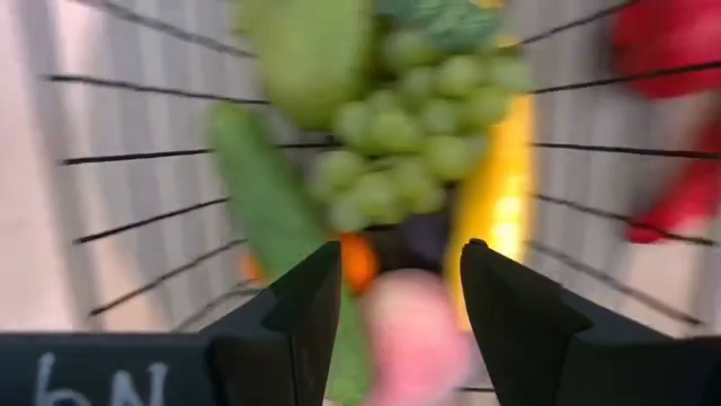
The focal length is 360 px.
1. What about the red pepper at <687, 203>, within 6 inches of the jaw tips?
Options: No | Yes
No
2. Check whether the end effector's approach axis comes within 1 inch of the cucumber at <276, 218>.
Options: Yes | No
No
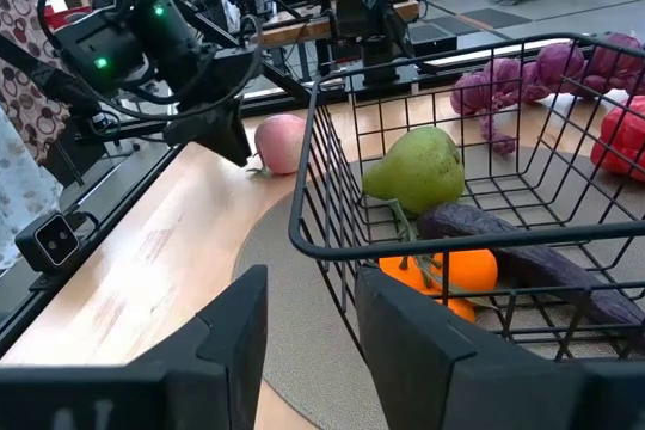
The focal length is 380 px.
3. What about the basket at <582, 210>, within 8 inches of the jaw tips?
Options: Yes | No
No
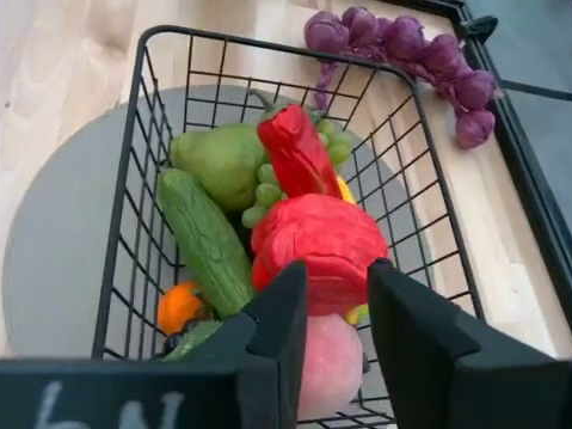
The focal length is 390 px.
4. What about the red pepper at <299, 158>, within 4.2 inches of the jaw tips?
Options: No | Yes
No
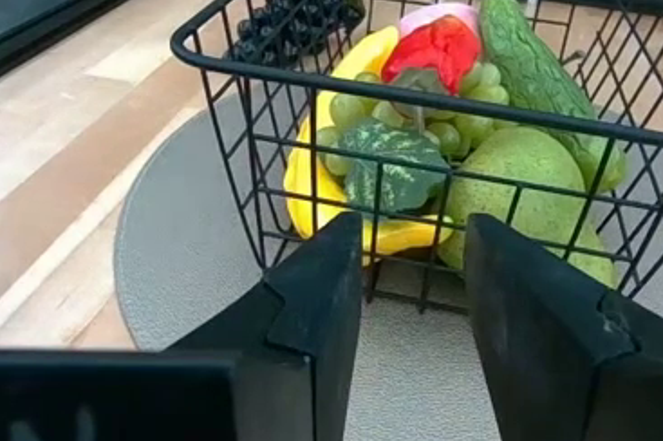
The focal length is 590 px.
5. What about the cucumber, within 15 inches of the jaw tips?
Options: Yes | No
Yes
